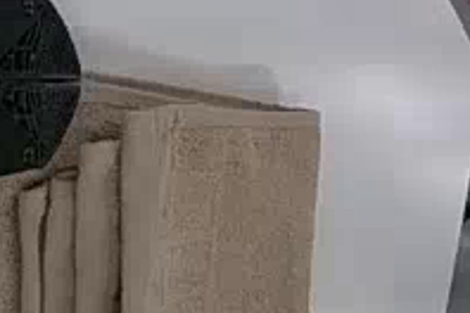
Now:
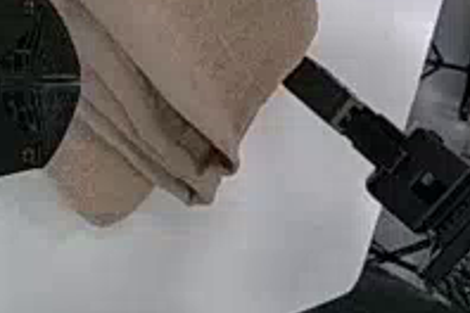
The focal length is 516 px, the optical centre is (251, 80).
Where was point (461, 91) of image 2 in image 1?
out of view
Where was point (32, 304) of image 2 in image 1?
out of view
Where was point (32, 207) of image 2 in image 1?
out of view
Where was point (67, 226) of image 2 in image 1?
out of view
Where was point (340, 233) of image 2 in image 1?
out of view
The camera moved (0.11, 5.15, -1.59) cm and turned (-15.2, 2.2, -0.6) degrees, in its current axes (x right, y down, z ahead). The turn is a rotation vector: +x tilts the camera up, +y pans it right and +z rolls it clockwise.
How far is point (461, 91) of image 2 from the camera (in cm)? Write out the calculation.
Same point in image 1: out of view, so can't triangulate
Depth ≈ 451.8 cm
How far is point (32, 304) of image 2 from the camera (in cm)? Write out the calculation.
Same point in image 1: out of view, so can't triangulate
Depth ≈ 27.8 cm
